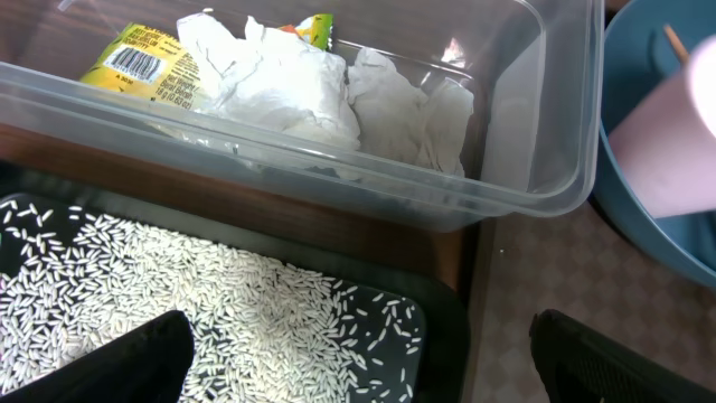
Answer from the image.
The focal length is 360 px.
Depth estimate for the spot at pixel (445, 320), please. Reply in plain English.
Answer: 19 cm or so.
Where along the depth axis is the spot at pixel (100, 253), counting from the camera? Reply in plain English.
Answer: It's about 20 cm away.
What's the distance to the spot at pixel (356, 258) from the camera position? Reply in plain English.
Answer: About 18 cm from the camera.
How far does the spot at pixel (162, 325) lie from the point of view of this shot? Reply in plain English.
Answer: Looks like 8 cm.
